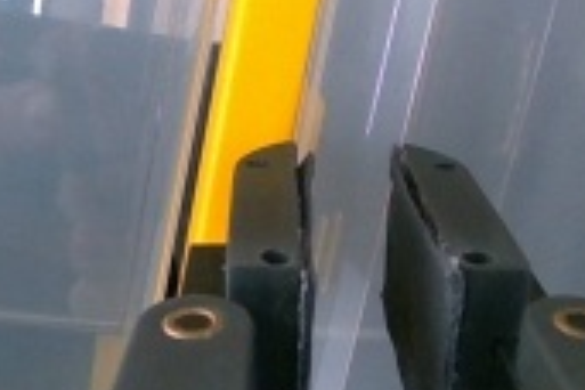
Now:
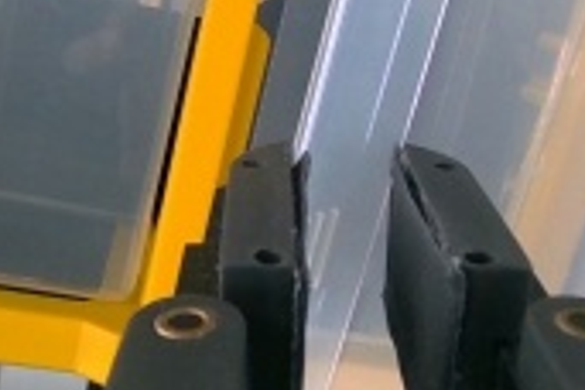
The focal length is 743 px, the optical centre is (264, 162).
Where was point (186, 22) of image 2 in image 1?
[193, 76]
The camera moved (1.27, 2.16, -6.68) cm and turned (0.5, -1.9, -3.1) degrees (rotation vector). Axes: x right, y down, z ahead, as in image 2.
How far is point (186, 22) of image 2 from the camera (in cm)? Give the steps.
Match in image 1: (193, 76)
Lens distortion: small
With the camera's turn undone = (193, 76) rotated by (-0.5, 1.9, 3.1) degrees = (222, 80)
Parallax in y = 80 - 22 = 58 px
Pixels from centre = 80 - 162 = -82 px
Depth = (focal length × move down - pixels from centre × move ahead) / parallax = (743 × 2.16 - (-82) × (-6.68)) / 58 = (1604.88 - 547.76) / 58 = 1057.12 / 58 = 18.2 cm
